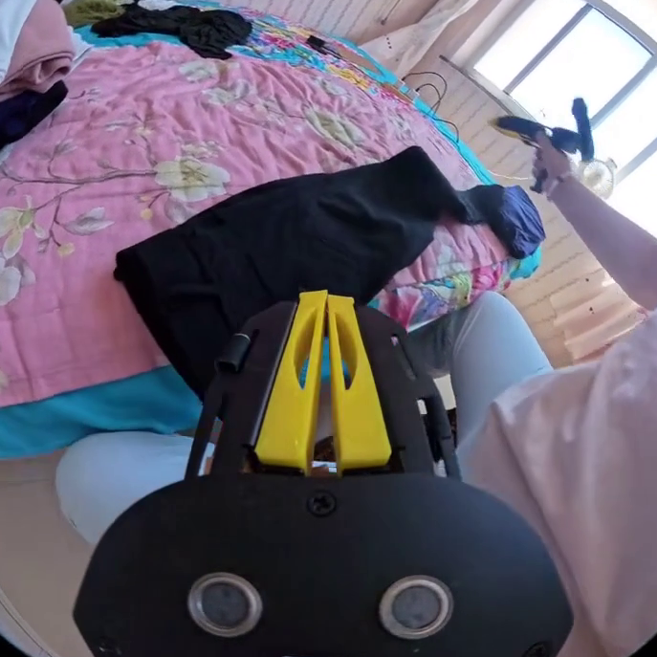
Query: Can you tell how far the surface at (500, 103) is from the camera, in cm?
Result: around 129.6 centimeters
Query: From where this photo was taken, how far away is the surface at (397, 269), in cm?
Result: around 42.8 centimeters
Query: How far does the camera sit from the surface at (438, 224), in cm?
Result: around 58.4 centimeters
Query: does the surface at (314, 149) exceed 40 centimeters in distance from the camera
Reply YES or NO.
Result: YES
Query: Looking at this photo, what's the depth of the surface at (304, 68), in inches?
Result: around 27.2 inches
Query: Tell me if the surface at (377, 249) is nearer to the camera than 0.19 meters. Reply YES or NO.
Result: NO
